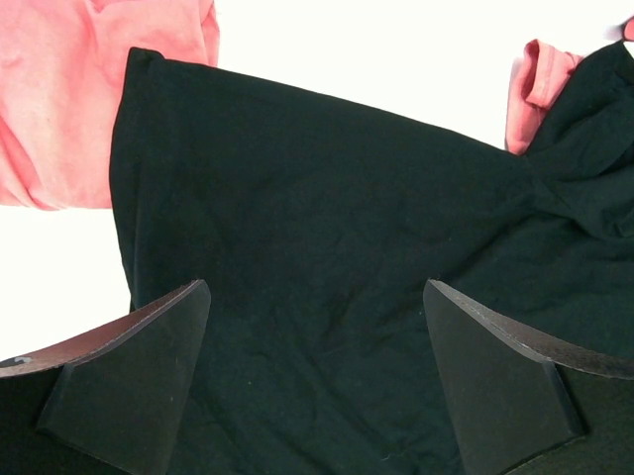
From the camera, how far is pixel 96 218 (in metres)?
0.366

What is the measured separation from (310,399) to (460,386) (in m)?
0.292

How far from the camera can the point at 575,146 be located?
0.406 metres

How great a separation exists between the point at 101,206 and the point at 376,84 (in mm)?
299

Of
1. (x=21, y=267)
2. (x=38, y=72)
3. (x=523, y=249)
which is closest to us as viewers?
(x=38, y=72)

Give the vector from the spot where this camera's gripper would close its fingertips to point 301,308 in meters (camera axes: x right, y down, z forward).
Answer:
(-0.016, 0.046, 0.233)

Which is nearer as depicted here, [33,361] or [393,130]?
[33,361]

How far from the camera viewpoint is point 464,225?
0.413 metres

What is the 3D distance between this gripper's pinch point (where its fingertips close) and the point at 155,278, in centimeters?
24.6

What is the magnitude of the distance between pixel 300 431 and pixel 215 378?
0.098 metres

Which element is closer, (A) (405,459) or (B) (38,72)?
(B) (38,72)

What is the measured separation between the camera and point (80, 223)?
36.4 centimetres

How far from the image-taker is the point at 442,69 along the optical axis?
1.406 feet

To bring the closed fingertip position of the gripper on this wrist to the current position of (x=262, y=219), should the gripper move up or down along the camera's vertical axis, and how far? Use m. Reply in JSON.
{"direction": "up", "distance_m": 0.041}

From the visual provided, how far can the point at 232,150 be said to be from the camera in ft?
1.216

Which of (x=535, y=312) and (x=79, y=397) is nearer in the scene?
(x=79, y=397)

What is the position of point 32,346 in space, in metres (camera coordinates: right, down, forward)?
(-0.262, 0.094, 0.351)

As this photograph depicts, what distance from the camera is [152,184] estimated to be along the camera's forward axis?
341 millimetres

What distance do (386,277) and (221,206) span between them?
0.586 ft

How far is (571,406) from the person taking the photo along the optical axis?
63 mm

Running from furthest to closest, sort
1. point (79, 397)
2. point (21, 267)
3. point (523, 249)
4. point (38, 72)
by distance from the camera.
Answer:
1. point (523, 249)
2. point (21, 267)
3. point (38, 72)
4. point (79, 397)

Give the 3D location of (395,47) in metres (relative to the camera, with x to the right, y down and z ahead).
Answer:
(0.083, -0.215, 0.422)

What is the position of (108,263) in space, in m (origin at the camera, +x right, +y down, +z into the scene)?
(-0.200, 0.019, 0.365)

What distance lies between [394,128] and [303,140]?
0.324 feet

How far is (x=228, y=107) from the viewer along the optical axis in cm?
36.5

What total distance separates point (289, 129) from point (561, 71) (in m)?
0.309

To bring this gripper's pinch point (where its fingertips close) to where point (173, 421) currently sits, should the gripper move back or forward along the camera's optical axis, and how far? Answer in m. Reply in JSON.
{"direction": "back", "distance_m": 0.034}
